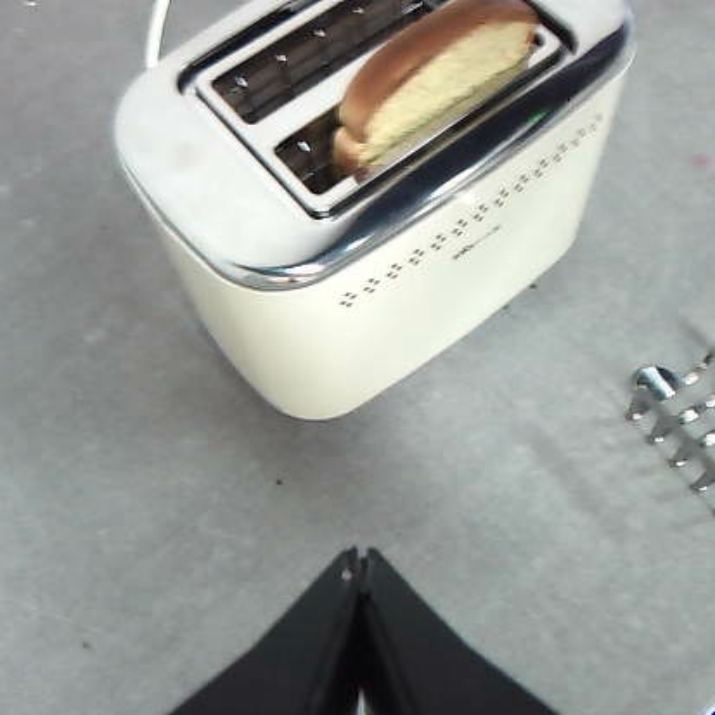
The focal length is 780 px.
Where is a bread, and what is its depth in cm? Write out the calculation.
Position in the image: (456, 56)
Edges: (400, 33), (450, 114)
Apparent size = √((450 - 400)² + (114 - 33)²) = 95 px
True size ≈ 4.4 cm
Distance = focal length × true size / apparent size = 780 × 4.4 / 95 = 36.1 cm
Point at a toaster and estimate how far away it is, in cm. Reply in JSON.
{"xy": [329, 281], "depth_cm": 35.1}
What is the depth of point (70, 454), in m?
0.510
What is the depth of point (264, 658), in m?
0.092
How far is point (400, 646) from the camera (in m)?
0.095
